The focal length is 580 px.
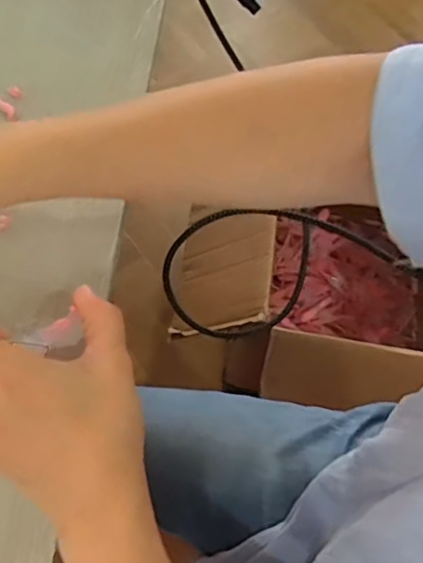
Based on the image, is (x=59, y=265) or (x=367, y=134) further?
(x=59, y=265)

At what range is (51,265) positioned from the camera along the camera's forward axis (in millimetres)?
330

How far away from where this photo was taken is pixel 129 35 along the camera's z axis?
40.5 centimetres

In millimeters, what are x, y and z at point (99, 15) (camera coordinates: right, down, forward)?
(-84, -195, 409)

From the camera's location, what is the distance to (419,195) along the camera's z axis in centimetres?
28.8

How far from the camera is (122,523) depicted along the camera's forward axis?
0.239m

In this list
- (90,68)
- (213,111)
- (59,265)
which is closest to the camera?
(213,111)

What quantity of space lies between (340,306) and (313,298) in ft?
0.153

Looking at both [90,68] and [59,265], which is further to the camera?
[90,68]

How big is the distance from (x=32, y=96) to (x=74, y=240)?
114 mm

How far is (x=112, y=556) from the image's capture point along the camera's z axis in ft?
0.762

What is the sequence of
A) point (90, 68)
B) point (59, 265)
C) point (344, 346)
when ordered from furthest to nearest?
1. point (344, 346)
2. point (90, 68)
3. point (59, 265)

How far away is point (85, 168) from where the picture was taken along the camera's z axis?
0.852ft

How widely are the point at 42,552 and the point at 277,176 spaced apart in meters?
0.214

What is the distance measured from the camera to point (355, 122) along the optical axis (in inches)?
10.83

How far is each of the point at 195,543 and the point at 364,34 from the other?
1436mm

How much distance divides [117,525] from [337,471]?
0.222m

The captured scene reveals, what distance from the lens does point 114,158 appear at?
10.32 inches

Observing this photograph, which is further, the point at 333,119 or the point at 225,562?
the point at 225,562

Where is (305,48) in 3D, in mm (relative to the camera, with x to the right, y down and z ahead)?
(208, -546, 1396)

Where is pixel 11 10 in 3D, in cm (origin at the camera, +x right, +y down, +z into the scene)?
(-14.6, -19.8, 39.6)

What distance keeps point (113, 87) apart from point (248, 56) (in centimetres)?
101.8

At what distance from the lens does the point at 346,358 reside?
71.9 cm
